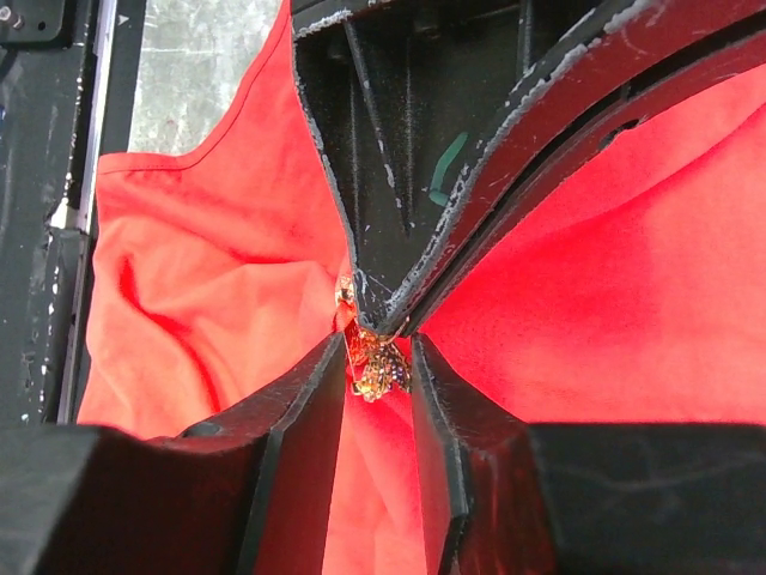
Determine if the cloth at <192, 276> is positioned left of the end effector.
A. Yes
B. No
A
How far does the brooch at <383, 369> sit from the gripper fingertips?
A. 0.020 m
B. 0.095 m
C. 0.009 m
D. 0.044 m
C
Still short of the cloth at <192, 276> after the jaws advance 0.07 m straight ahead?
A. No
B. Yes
B
